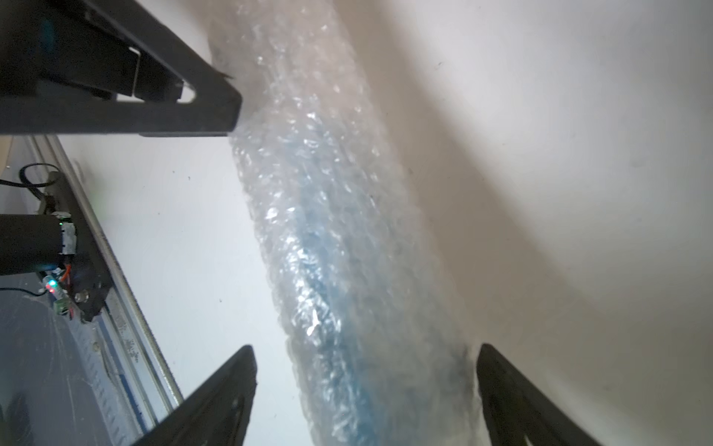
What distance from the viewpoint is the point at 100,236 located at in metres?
0.283

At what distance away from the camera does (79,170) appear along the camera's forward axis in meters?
0.306

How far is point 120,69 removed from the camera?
0.103 meters

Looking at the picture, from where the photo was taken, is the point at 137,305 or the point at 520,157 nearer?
the point at 520,157

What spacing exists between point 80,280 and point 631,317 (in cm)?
47.5

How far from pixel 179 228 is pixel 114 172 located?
129mm

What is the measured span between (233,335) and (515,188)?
0.204 meters

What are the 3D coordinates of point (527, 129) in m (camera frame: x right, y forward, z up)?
(0.073, 0.109, 0.036)

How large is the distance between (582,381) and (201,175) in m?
0.262

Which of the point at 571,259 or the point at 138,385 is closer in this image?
the point at 571,259

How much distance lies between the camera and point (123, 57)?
103 mm

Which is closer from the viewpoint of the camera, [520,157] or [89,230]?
[520,157]

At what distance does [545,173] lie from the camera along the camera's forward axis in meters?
0.107

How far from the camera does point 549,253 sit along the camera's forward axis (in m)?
0.107

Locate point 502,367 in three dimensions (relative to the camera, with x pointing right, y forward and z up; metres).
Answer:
(0.046, 0.081, -0.045)

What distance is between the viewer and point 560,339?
0.349ft

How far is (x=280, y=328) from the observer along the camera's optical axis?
168mm

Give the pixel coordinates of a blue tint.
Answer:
(316,278)
